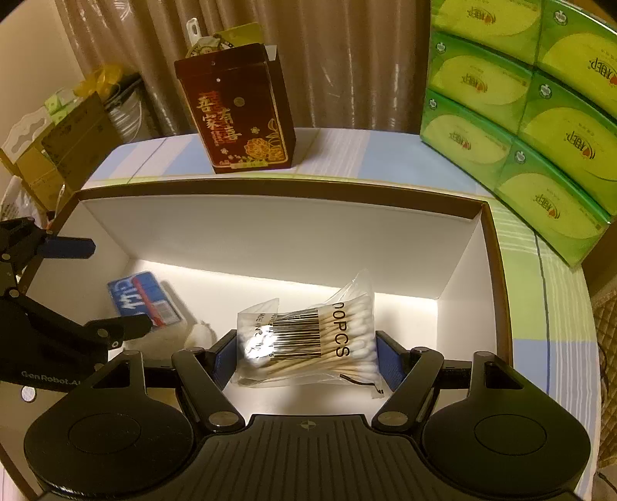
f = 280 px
Point 489,362 or point 344,209: which one is nearer the camera?
a) point 489,362
b) point 344,209
a
Is point 324,64 or point 488,335 the nearer one?
a) point 324,64
b) point 488,335
b
camera distance: point 402,123 less than point 516,115?
a) Yes
b) No
b
From the viewpoint of this shot, is point 166,189 under 9 cm away?
a) No
b) Yes
a
